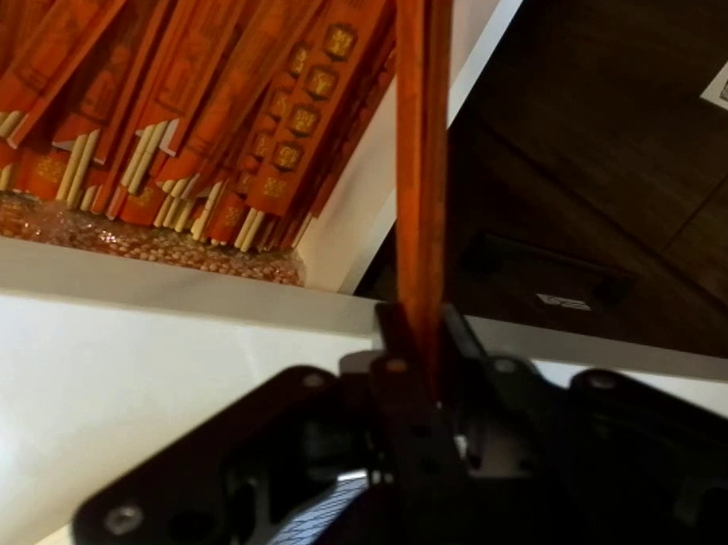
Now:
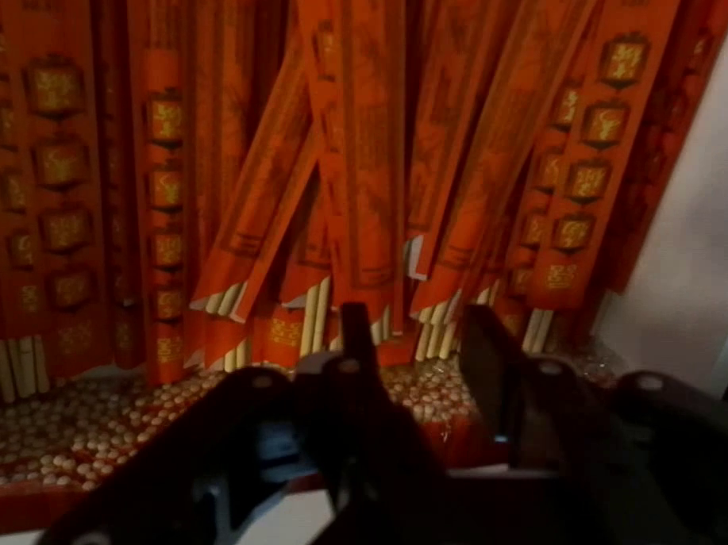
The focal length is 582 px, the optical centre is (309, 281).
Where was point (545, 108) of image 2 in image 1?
[283, 54]
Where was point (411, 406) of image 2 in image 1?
[139, 252]
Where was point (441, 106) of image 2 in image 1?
[210, 23]
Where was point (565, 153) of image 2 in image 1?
[292, 94]
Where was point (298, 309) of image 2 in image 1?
[65, 151]
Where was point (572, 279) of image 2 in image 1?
[281, 192]
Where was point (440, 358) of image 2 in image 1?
[174, 230]
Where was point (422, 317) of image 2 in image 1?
[165, 188]
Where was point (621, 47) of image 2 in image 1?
[338, 32]
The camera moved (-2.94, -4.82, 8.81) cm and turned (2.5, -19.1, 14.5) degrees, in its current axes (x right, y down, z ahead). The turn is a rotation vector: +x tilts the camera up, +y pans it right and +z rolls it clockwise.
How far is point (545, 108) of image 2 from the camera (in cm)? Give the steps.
Match in image 1: (283, 54)
Lens distortion: small
Without the rotation = (283, 54) rotated by (-2.5, 19.1, -14.5) degrees = (424, 67)
Shift in x = 424 - 545 = -121 px
Pixels from centre = 424 - 309 = 115 px
Depth = (focal length * move right - pixels from centre * move ahead) / shift = (582 * (-2.94) - 115 * 8.81) / (-121) = (-1711.08 - 1013.15) / (-121) = -2724.23 / (-121) = 22.5 cm
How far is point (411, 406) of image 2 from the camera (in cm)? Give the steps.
Match in image 1: (139, 252)
Lens distortion: small
Without the rotation = (139, 252) rotated by (-2.5, 19.1, -14.5) degrees = (337, 296)
Shift in y = 296 - 406 = -110 px
Pixels from centre = 296 - 281 = 15 px
Depth = (focal length * move down - pixels from centre * move ahead) / shift = (582 * (-4.82) - 15 * 8.81) / (-110) = (-2805.24 - 132.15) / (-110) = -2937.39 / (-110) = 26.7 cm
